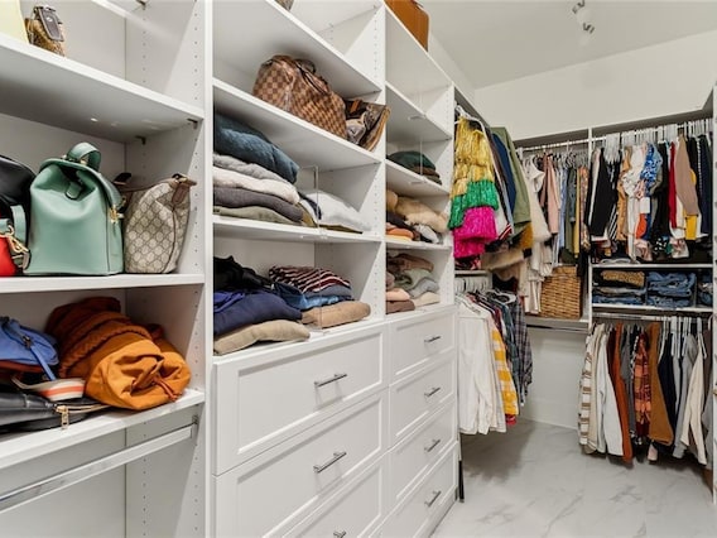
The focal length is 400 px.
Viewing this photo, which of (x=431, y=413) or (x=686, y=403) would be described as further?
(x=686, y=403)

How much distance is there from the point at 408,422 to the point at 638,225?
74.4 inches

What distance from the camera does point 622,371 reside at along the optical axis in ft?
7.92

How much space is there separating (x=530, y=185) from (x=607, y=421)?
158cm

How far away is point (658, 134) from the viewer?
2458mm

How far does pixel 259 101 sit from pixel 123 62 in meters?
0.34

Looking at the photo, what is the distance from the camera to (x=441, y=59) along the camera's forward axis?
2.65 m

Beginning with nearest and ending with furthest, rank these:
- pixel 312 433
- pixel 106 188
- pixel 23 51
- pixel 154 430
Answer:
pixel 23 51
pixel 106 188
pixel 154 430
pixel 312 433

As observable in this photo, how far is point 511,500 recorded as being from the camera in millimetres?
2054

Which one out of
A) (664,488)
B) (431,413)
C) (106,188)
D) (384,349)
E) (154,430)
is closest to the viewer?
(106,188)

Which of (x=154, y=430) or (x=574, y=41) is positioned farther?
(x=574, y=41)

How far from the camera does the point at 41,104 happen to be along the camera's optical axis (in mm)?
795

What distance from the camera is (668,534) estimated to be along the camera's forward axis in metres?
1.77

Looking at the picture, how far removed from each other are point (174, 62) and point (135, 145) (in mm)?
230

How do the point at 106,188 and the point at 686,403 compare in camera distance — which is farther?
the point at 686,403

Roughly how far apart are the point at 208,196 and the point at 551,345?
295cm

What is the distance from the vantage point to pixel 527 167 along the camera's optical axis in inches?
110

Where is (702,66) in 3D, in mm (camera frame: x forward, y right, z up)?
(2445, 2191, 1290)

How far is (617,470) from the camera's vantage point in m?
2.33

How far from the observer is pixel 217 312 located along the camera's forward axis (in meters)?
0.96

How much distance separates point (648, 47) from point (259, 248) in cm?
295

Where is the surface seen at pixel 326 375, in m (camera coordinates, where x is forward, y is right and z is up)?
(1.14, -0.09, -0.31)

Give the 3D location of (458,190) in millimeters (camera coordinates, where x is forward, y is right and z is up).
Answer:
(2011, 514, 403)
